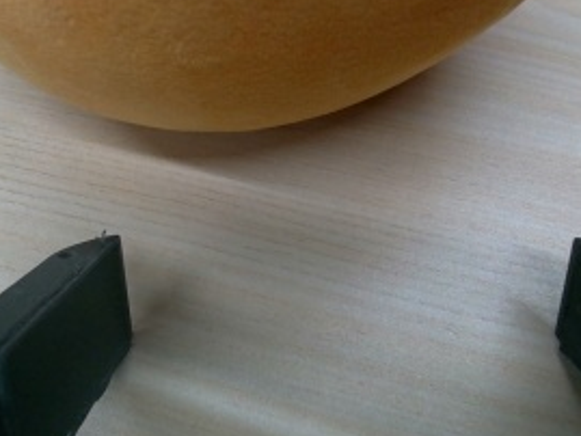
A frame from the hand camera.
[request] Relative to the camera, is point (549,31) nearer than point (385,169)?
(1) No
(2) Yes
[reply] (1) No
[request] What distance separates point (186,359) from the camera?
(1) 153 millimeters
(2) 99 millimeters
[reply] (2) 99 millimeters
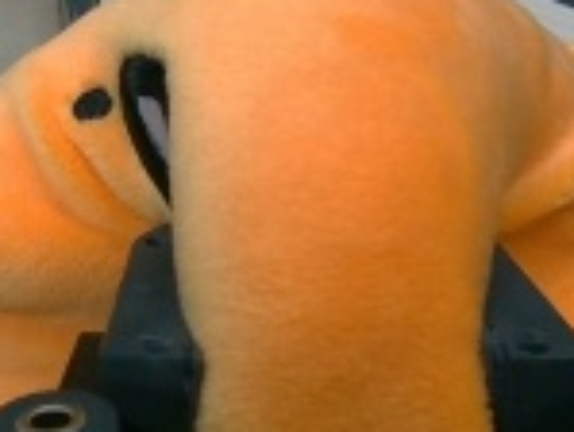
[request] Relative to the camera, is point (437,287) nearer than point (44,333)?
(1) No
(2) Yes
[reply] (2) Yes
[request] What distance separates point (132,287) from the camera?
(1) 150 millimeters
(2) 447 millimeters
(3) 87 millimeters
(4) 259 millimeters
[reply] (3) 87 millimeters
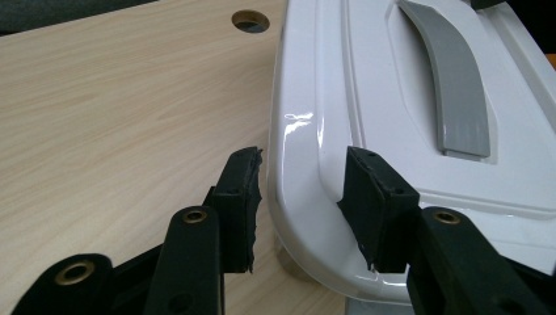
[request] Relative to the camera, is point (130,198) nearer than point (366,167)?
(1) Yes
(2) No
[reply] (2) No
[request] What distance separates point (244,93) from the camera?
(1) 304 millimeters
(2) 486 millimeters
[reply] (1) 304 millimeters
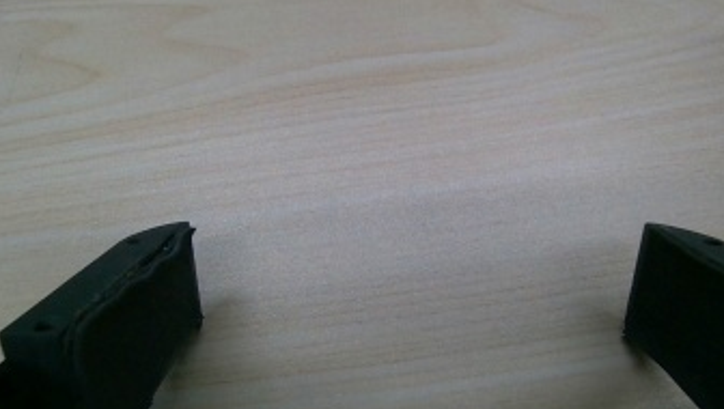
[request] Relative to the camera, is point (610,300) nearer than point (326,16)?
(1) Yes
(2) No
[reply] (1) Yes
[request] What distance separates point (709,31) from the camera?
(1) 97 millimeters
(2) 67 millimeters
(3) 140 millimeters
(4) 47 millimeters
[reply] (3) 140 millimeters
